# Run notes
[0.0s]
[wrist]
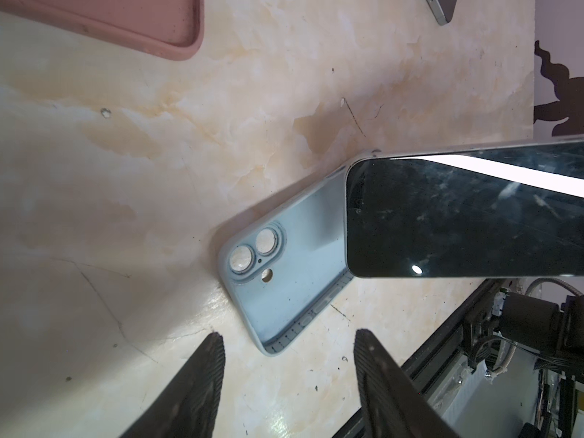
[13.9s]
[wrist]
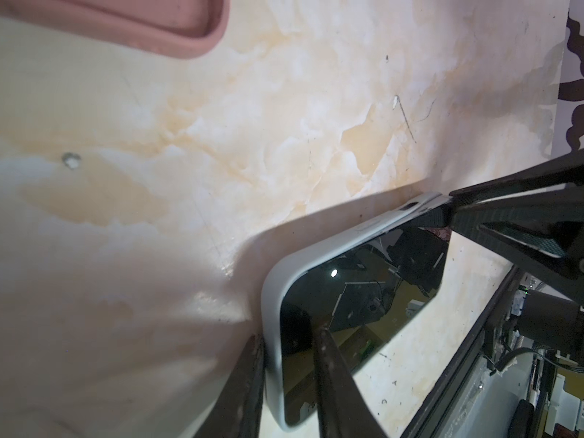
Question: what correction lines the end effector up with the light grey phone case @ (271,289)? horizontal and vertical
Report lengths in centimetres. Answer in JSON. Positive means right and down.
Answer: {"right_cm": -0.5, "down_cm": -2.5}

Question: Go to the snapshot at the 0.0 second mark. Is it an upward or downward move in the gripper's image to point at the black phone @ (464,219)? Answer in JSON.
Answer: {"result": "up"}

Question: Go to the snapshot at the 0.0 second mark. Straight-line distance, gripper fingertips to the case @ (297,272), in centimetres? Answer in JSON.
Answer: {"result_cm": 6.9}

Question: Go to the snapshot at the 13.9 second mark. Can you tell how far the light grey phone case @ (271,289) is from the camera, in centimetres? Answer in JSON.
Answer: {"result_cm": 8.6}

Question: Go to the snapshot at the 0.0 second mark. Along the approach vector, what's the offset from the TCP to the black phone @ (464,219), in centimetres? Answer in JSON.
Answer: {"result_cm": 4.7}

